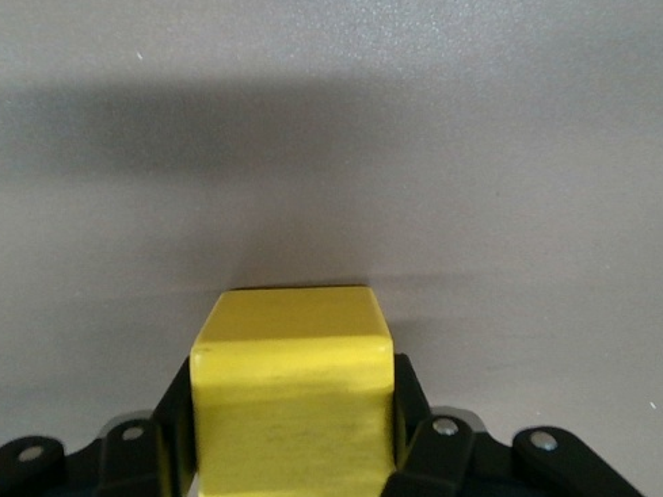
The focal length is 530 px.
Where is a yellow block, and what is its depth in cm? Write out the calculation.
Position in the image: (292, 363)
Edge pixels: (194, 399), (391, 399)
Apparent span = 391 - 194 = 197 px
Actual span: about 4.8 cm
Distance from the camera = focal length * actual span / apparent span = 530 * 4.8 / 197 = 12.9 cm
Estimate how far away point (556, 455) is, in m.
0.102
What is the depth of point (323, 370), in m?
0.128
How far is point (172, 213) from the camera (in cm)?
16.2
